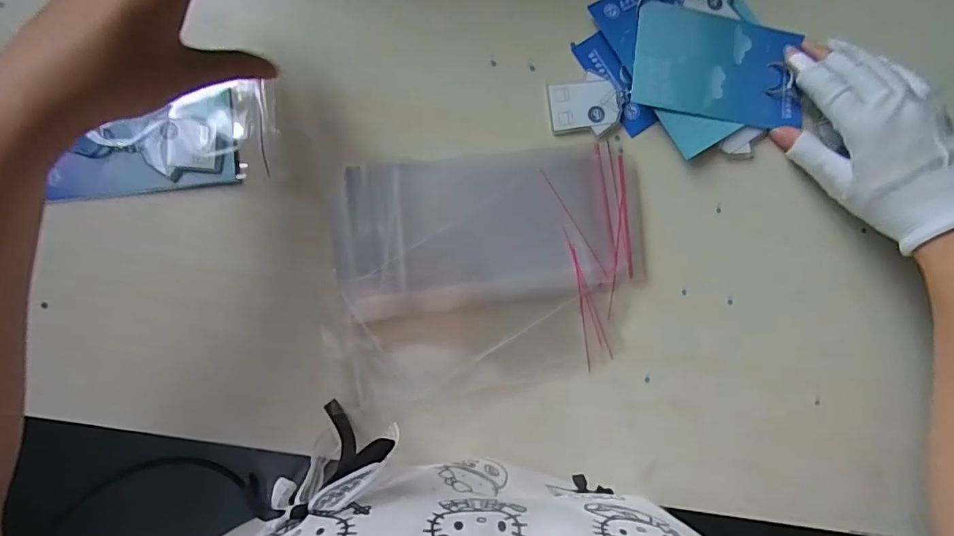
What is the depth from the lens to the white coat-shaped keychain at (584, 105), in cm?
37.1
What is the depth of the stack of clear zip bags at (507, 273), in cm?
35.4
